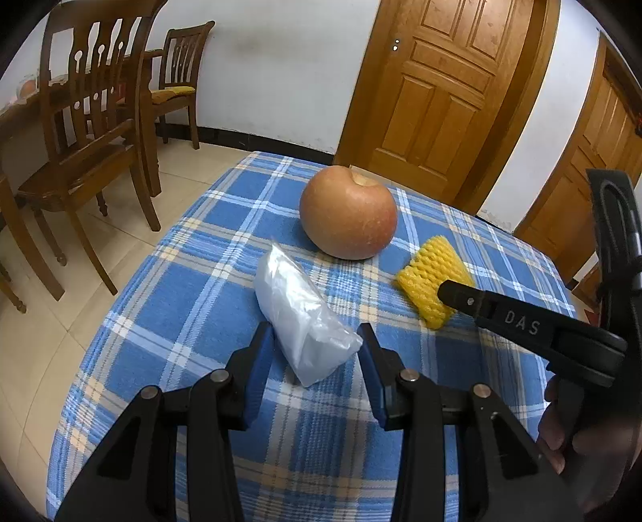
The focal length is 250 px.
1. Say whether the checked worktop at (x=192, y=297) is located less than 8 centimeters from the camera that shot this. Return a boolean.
False
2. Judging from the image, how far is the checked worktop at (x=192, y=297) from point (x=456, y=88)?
About 168.1 centimeters
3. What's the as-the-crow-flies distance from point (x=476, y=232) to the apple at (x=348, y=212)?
About 22.9 centimeters
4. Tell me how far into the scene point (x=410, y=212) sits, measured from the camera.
About 26.8 centimeters
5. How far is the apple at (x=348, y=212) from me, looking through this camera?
About 15.6 centimeters
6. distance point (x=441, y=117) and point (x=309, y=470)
About 169.6 centimeters
